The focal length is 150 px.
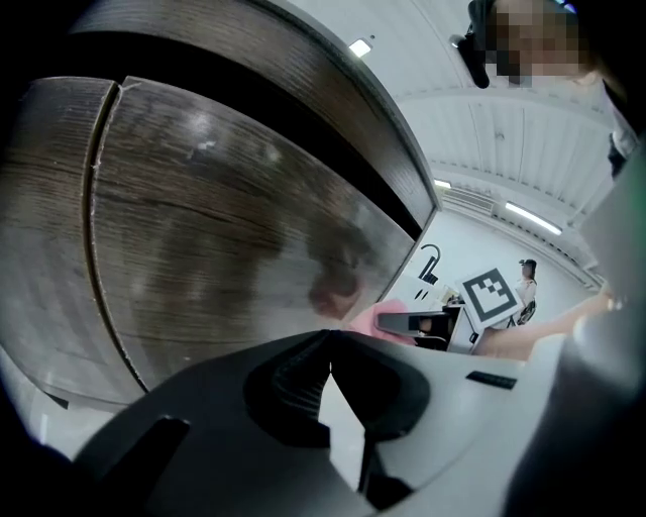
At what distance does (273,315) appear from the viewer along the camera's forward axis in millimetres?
154

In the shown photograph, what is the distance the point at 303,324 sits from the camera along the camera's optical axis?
190 millimetres

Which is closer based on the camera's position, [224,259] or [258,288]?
[224,259]

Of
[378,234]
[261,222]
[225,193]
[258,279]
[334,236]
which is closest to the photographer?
[225,193]

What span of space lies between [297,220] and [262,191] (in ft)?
0.11

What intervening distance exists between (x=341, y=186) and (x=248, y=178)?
74mm

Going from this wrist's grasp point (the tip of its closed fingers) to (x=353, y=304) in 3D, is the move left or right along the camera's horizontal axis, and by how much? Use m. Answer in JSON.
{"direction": "right", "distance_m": 0.038}

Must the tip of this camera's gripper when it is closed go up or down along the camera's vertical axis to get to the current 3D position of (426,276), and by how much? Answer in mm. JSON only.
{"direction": "down", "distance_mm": 92}

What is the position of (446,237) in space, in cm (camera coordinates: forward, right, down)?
(333.1, 314.6, -52.4)

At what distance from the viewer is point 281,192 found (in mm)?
101

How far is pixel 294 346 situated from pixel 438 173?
13.866ft

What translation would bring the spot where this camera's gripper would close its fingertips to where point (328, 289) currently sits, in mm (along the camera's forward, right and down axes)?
(71, -4, -16)

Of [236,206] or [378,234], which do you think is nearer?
[236,206]

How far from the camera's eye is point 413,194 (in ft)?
0.58

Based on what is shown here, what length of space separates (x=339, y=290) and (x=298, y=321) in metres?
0.07

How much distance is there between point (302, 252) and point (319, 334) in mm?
71

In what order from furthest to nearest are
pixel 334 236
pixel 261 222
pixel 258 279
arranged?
1. pixel 334 236
2. pixel 258 279
3. pixel 261 222

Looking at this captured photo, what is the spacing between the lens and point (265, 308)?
14.4 centimetres

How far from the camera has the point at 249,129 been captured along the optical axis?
0.232 feet

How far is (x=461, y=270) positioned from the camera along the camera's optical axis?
9.561 feet

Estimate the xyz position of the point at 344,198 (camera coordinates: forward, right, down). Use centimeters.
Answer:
(13.1, 1.8, -5.4)

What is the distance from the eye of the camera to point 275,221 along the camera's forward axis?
0.359 ft

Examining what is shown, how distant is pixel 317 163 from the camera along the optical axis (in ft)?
0.34

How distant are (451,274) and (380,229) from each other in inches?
165.39

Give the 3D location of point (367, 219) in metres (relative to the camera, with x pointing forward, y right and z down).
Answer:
(0.160, 0.047, -0.042)

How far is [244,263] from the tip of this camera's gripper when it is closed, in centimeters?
8.6
